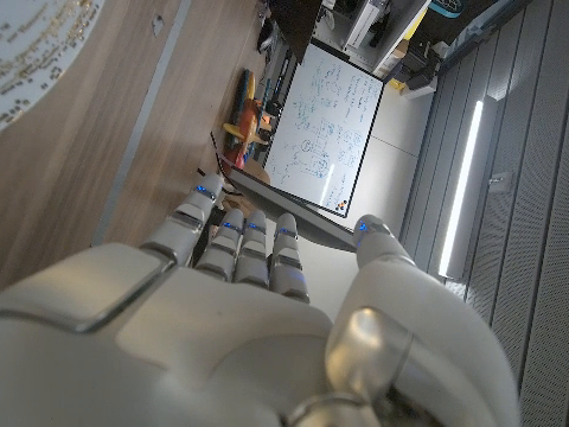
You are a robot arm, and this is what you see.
<question>How far is point (65, 48) from where the picture was taken? Tell me briefly.</question>
<answer>That's 0.14 m.</answer>
<question>Say the depth of point (543, 189). Tell me briefly.</question>
<answer>1.31 m.</answer>
<question>Given point (109, 203) and point (317, 174), return the one farther from the camera. Tell me briefly.</question>
<answer>That's point (317, 174).</answer>
<question>need distance point (109, 203) to point (103, 108)
Tell me briefly.</question>
<answer>They're about 0.08 m apart.</answer>
<question>Where along the depth axis is point (551, 91), counting from the camera? Tell me briefly.</question>
<answer>The camera is 1.41 m from point (551, 91).</answer>
<question>Is point (103, 108) in excess of 0.5 m from the lens? Yes or no?</question>
<answer>no</answer>
